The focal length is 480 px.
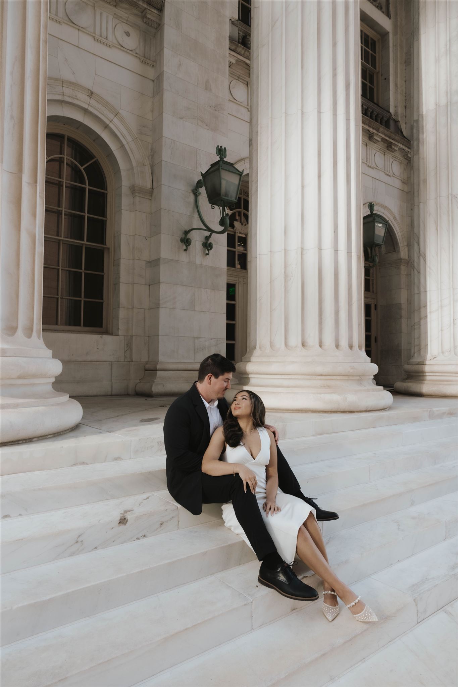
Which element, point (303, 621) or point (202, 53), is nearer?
point (303, 621)

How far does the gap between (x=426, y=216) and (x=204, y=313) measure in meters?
5.21

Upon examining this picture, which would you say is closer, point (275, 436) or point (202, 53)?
point (275, 436)

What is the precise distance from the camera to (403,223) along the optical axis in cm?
1784

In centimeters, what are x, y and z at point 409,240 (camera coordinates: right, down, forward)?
(670, -383, 1780)

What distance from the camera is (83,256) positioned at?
9.48 meters

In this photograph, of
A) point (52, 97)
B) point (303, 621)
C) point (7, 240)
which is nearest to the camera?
point (303, 621)

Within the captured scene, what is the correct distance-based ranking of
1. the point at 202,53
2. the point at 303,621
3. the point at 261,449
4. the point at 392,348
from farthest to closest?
the point at 392,348
the point at 202,53
the point at 261,449
the point at 303,621

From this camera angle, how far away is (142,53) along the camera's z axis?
10055 mm

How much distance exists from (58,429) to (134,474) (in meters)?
1.00

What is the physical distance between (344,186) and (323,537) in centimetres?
491

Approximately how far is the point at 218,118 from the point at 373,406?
765 cm

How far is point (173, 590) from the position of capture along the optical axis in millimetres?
3023

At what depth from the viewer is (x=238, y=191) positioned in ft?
29.5

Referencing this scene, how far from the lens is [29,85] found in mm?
4562

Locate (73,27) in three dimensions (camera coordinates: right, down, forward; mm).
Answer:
(-2925, -5948, 9016)

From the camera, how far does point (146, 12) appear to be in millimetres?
9883

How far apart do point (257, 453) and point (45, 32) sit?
4643mm

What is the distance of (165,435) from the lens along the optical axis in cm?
371

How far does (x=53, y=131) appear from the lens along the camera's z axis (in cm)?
910

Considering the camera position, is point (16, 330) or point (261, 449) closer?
point (261, 449)

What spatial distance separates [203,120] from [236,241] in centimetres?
317

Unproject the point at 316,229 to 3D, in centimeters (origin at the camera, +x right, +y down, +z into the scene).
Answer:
(122, -157, 665)
